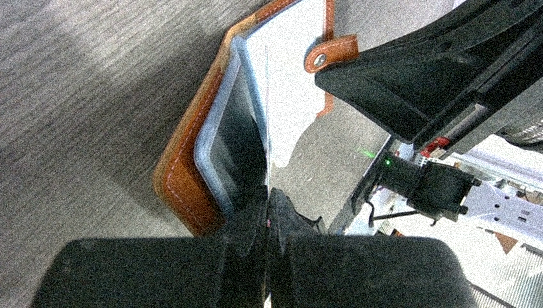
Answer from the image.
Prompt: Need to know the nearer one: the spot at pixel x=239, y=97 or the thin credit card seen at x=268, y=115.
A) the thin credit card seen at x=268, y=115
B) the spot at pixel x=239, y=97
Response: B) the spot at pixel x=239, y=97

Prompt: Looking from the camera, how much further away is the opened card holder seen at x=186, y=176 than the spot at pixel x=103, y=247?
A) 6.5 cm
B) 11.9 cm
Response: A) 6.5 cm

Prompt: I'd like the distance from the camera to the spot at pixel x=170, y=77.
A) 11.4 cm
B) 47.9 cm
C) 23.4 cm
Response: A) 11.4 cm

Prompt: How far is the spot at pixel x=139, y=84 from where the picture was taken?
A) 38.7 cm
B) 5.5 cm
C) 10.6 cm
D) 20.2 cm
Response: C) 10.6 cm

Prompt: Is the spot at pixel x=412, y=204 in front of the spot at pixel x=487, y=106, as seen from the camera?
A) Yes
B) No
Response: B) No

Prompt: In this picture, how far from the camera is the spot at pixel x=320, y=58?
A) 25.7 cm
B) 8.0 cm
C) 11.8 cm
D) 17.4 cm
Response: D) 17.4 cm

